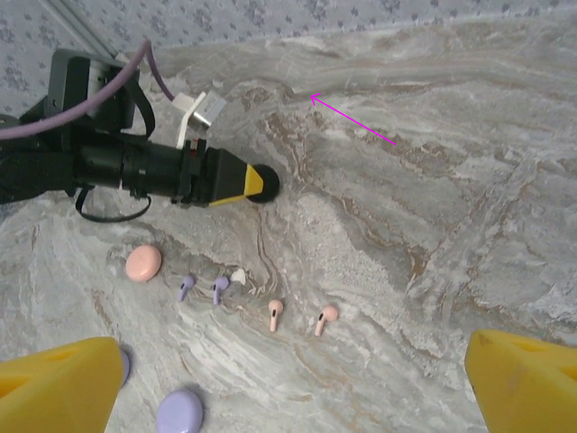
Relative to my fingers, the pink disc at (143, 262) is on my left.
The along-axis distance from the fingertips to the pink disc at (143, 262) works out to 31.3 cm.
